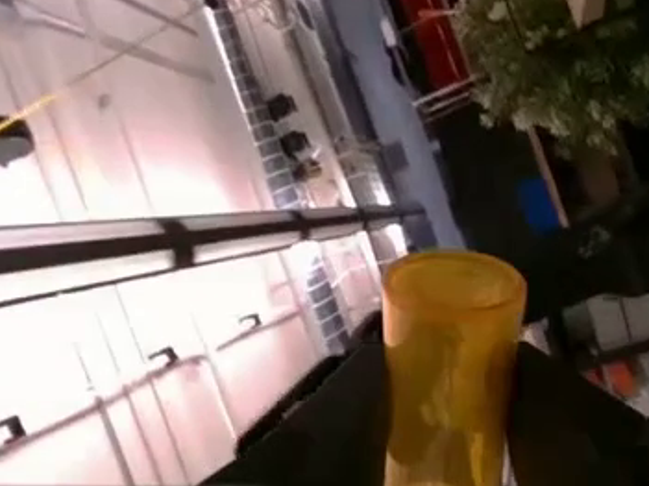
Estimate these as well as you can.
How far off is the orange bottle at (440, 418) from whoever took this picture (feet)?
0.3 feet.
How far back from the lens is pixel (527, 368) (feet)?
0.3 feet.
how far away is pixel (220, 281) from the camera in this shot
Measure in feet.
12.0 feet.
